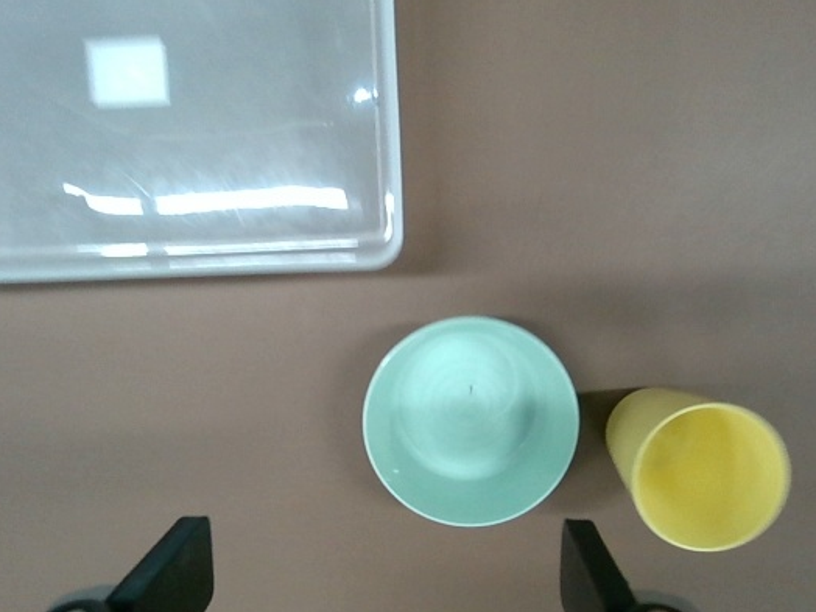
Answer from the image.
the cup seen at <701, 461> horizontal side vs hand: Right.
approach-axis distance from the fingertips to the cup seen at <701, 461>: 19.1 centimeters.
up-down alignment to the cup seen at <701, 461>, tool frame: Down by 3.5 centimeters.
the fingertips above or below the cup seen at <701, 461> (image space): Below.
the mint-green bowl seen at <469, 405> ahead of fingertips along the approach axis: 21.3 centimeters.
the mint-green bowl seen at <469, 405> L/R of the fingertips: Right.
